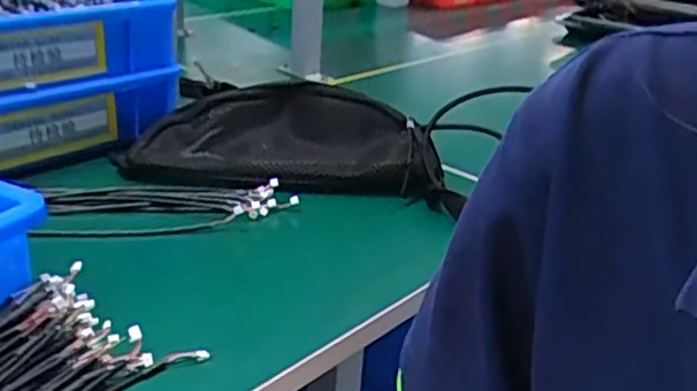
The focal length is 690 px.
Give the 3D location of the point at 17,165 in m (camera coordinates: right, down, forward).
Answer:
(-0.300, -0.028, 0.625)

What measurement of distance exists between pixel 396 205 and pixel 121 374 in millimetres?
302

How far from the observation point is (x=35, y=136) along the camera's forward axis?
2.103 feet

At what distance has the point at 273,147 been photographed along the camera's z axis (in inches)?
25.61

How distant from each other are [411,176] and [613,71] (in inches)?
14.16

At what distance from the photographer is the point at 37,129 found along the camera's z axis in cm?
63.7

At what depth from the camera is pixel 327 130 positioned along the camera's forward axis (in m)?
0.656

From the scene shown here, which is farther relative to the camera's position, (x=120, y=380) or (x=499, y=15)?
(x=499, y=15)

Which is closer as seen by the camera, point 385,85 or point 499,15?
point 385,85

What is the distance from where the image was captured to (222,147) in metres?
0.654

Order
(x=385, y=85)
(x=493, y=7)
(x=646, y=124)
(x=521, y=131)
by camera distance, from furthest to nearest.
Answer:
1. (x=493, y=7)
2. (x=385, y=85)
3. (x=521, y=131)
4. (x=646, y=124)

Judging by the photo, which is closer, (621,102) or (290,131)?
(621,102)

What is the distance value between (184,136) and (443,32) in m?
0.901

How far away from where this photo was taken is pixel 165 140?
644mm

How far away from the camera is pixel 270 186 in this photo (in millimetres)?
603

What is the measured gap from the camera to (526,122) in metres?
0.277

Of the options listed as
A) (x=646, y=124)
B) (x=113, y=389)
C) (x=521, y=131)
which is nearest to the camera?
(x=646, y=124)

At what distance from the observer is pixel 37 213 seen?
41.2 centimetres

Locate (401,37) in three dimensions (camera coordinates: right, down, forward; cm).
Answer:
(11.9, -35.1, 152.7)

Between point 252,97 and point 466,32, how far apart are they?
3.118 ft

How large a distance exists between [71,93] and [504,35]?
118.4 centimetres

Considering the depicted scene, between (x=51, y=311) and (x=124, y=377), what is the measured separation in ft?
0.195

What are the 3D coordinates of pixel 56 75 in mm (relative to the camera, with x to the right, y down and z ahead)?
(-260, -107, 615)
